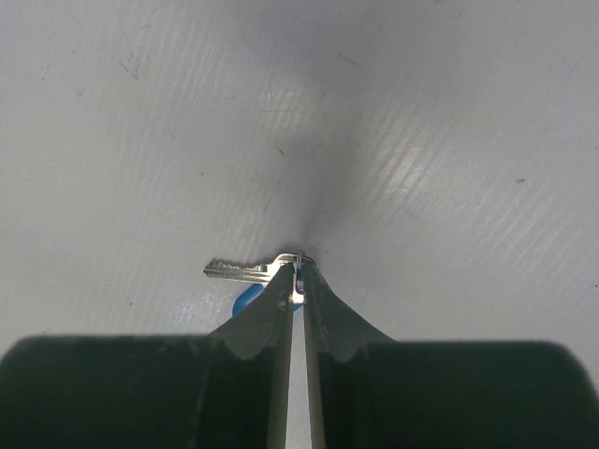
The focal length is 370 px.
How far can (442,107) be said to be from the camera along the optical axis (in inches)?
5.54

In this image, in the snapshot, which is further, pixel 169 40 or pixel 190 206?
pixel 190 206

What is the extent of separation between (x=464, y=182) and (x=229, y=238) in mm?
104

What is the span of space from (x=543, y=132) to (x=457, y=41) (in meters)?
0.049

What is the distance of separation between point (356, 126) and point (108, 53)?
102 millimetres

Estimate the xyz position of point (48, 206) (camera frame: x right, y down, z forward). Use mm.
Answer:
(-117, -11, 167)

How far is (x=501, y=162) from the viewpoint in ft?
0.480

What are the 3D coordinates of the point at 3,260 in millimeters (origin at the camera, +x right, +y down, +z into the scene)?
(-148, 15, 180)

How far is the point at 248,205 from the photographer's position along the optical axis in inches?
6.31

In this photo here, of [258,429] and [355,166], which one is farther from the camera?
[355,166]

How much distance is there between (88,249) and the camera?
0.174 metres

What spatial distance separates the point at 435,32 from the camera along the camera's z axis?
0.434 ft

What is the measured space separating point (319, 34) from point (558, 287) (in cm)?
15.0

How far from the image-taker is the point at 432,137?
14.5 centimetres

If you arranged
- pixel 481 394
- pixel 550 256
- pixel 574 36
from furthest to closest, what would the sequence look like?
pixel 550 256 > pixel 574 36 > pixel 481 394

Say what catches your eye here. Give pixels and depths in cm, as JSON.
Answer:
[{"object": "solid-blue key", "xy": [242, 269], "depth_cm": 17.1}]

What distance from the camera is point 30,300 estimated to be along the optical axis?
187mm

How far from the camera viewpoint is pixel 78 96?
0.490ft
